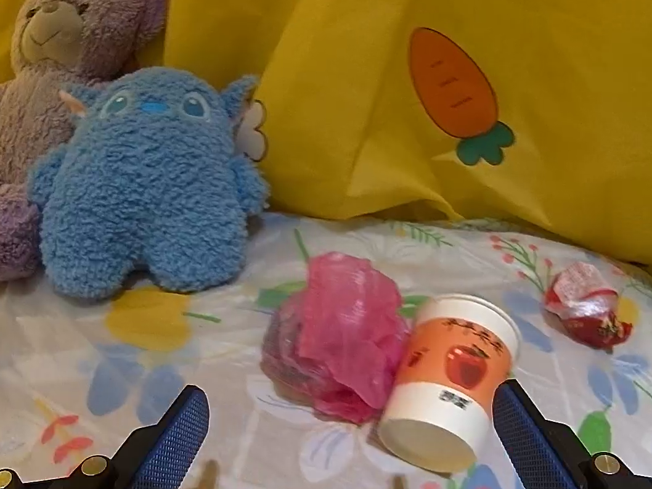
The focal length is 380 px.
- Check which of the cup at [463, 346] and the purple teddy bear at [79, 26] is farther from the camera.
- The purple teddy bear sits farther back.
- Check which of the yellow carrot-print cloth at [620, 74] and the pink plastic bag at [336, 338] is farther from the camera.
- The yellow carrot-print cloth sits farther back.
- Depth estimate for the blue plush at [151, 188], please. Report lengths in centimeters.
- 22.7 cm, roughly.
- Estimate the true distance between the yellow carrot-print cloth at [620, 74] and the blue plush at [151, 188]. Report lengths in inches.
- That's roughly 16.6 in.
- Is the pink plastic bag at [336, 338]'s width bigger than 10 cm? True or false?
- false
